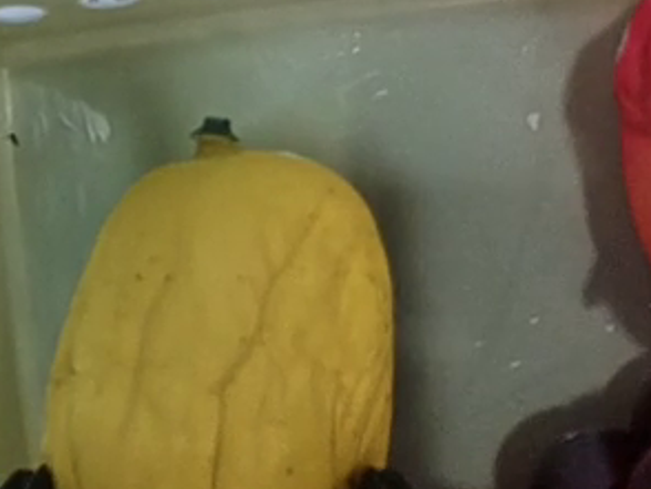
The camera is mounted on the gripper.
what is distance of the spot at (324, 71) to the camera
Report lengths in metres. A rough figure will do. Return JSON.
Answer:
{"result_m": 0.12}
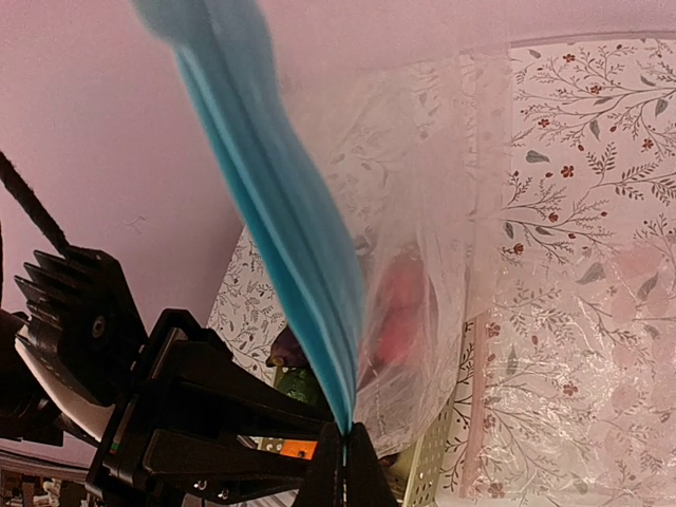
what is distance of the spot at (184, 166) to the camera
Report lengths in metres. A rough figure will do. Return JSON.
Answer:
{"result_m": 0.70}
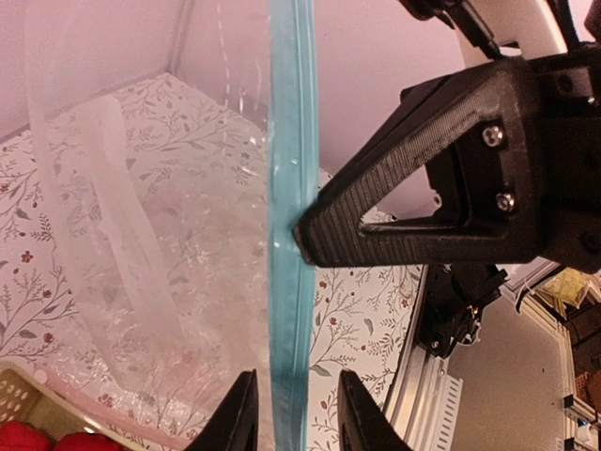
what is distance of the spot at (377, 299) to the camera
Report lengths in metres. A rough figure will do. Return JSON.
Answer:
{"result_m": 0.47}
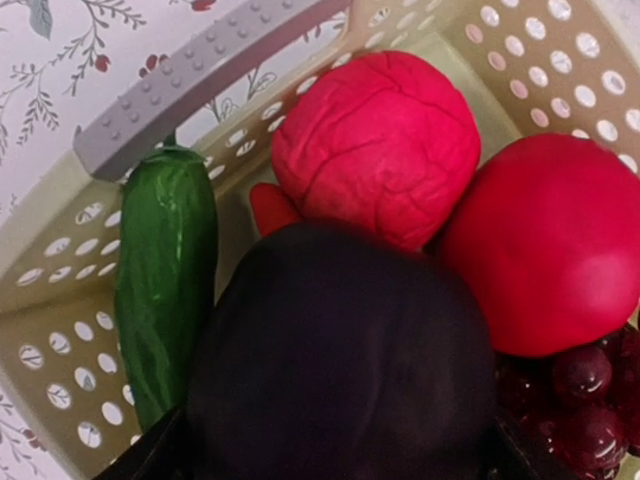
what is distance of the spot at (482, 18) to the camera
Report lengths in metres. A rough figure will do. Return JSON.
Answer:
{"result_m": 0.13}
